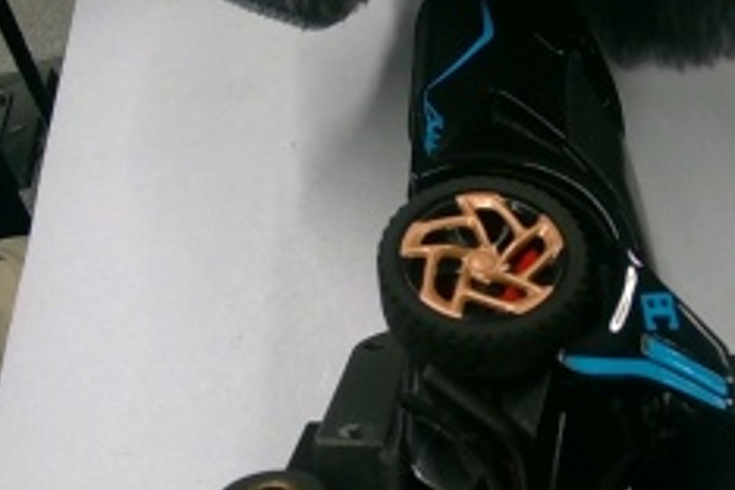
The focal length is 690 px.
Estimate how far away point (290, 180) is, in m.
0.170
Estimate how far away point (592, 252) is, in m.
0.079
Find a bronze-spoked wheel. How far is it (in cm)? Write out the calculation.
Location: (485, 246)
Edges: (381, 279), (588, 279)
Apparent size = 588 − 381 = 207 px
True size ≈ 2.3 cm
Depth = focal length × true size ÷ apparent size = 690 × 2.3 ÷ 207 = 7.7 cm
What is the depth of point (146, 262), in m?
0.160
